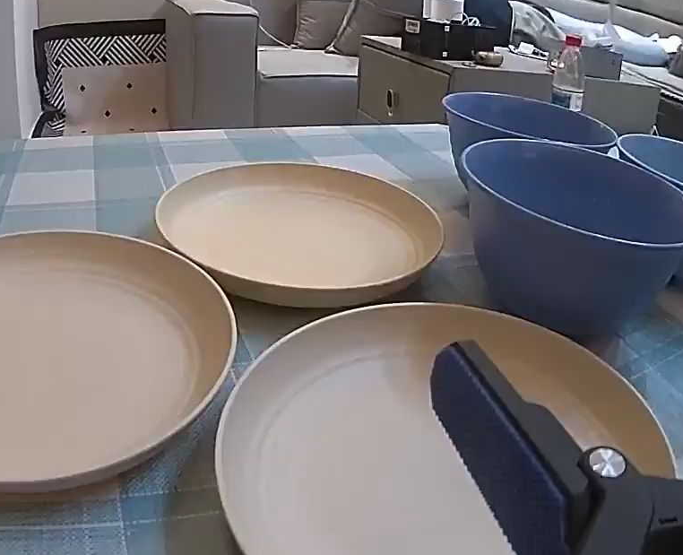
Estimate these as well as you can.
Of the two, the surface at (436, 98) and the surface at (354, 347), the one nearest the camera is the surface at (354, 347).
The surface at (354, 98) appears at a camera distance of 153.5 cm.
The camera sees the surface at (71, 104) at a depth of 191.1 cm.
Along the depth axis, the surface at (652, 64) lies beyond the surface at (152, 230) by 182.2 cm.
